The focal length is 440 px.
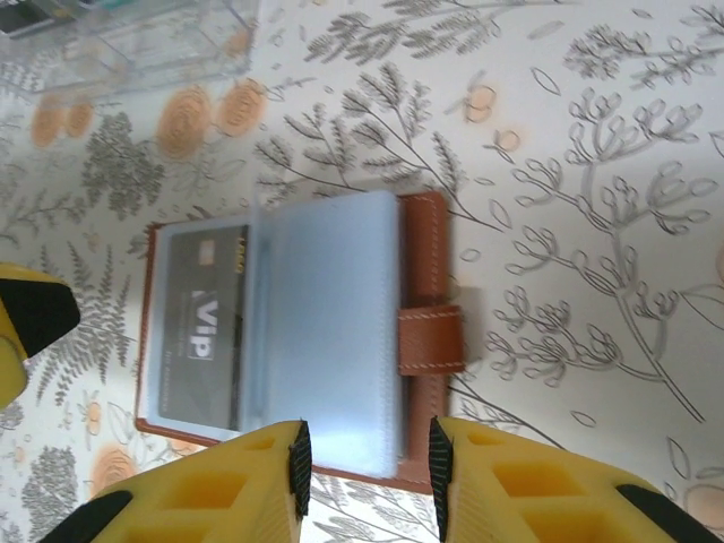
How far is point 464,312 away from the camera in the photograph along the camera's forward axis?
0.152 m

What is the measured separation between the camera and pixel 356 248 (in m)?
0.154

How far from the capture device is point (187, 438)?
19.8cm

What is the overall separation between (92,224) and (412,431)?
23.0 centimetres

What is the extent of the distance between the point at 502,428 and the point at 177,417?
0.139m

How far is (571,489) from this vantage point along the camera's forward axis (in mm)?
63

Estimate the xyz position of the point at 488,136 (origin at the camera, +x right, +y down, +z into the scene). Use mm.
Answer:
(43, -48, 156)

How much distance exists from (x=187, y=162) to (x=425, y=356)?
0.548 ft

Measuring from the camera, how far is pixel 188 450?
0.205 meters

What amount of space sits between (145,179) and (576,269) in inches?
8.82

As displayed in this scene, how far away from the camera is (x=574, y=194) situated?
14.0 centimetres

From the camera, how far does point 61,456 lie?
0.251m

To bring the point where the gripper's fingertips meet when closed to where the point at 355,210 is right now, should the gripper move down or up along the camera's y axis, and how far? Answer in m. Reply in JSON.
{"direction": "up", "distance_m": 0.057}

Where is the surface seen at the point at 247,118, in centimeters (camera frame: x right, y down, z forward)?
(-5.7, -7.4, 21.4)

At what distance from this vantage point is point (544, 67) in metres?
0.149

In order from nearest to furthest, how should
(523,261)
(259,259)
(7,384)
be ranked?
(7,384)
(523,261)
(259,259)

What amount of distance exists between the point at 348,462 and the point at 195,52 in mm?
222

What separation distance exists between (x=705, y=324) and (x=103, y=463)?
273 millimetres

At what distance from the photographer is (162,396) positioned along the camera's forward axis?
201mm

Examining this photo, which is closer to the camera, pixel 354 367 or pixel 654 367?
pixel 654 367

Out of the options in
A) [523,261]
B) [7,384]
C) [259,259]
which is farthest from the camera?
[259,259]

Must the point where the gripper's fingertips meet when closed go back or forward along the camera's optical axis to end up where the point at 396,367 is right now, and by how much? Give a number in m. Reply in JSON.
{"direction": "forward", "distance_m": 0.050}

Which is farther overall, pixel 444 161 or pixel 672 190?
pixel 444 161

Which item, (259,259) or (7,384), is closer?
(7,384)

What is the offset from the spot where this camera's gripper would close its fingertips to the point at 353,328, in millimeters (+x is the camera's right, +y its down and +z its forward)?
(-5, -16, 58)

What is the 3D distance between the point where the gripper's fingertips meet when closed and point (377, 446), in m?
0.052

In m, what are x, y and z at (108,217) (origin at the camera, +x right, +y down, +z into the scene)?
(-0.152, -0.031, 0.258)
